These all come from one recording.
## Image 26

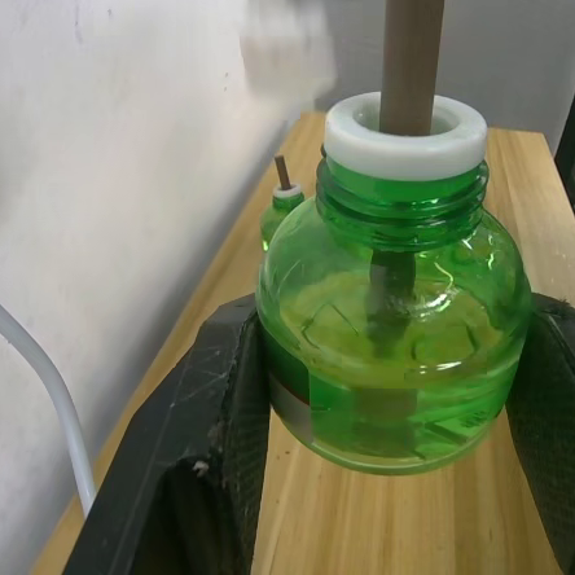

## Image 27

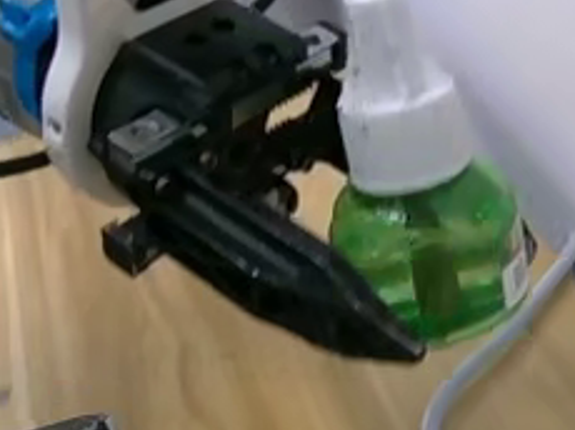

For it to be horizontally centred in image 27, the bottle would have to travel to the left.
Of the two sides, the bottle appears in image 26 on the right.
